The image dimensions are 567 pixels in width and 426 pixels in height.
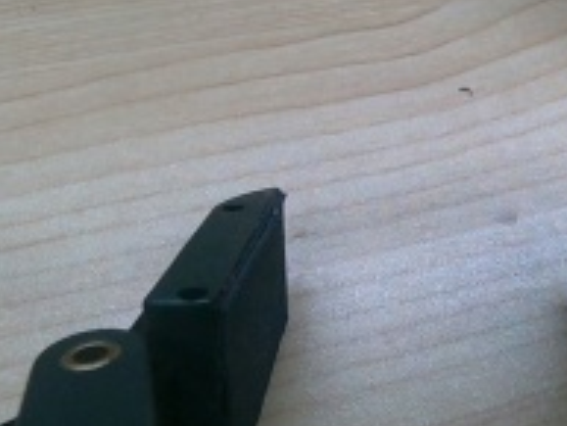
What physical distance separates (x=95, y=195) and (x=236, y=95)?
34 mm

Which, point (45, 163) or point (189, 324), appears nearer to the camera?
point (189, 324)

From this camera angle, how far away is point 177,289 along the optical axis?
0.071m

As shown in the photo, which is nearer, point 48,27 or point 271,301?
point 271,301

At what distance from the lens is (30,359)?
0.111 m

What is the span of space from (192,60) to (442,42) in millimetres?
54

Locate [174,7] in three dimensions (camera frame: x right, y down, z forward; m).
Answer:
(-0.024, -0.047, 0.150)

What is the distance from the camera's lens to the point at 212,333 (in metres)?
0.068

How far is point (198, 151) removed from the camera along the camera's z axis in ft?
0.422

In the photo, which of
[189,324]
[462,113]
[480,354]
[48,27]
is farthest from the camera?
[48,27]

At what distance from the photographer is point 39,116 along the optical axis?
13.8cm

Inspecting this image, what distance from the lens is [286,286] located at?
109 mm

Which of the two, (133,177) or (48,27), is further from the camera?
(48,27)

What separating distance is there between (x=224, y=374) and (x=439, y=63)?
3.53 inches

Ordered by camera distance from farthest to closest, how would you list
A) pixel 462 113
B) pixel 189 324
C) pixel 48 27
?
pixel 48 27 > pixel 462 113 > pixel 189 324

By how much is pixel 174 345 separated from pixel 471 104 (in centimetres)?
8.4

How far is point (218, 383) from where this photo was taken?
69mm

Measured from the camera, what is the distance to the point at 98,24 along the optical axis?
0.149 m

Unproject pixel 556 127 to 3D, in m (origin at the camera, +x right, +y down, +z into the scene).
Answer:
(0.055, -0.017, 0.121)

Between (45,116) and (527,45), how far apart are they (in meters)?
0.102

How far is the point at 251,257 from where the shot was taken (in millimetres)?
78

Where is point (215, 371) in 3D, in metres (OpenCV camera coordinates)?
(-0.007, 0.017, 0.069)

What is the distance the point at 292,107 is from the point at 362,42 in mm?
23
